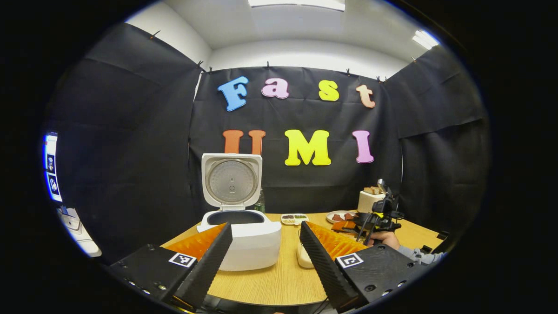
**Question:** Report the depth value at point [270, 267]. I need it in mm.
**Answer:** 335

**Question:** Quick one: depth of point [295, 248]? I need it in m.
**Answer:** 0.462

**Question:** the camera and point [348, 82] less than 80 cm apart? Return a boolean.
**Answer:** false

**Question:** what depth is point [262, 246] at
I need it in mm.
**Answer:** 299

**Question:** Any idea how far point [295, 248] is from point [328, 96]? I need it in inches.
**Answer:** 52.0

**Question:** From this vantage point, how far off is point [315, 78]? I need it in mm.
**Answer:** 1242

